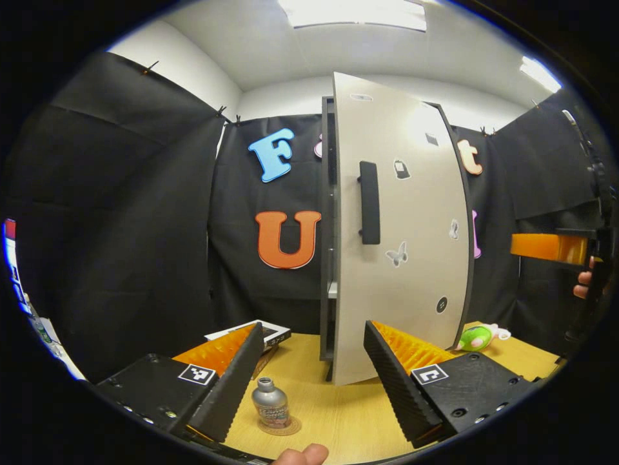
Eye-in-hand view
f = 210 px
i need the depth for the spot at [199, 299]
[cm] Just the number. 86.2
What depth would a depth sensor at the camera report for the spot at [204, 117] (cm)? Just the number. 87.5
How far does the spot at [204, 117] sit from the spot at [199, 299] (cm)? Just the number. 109.5
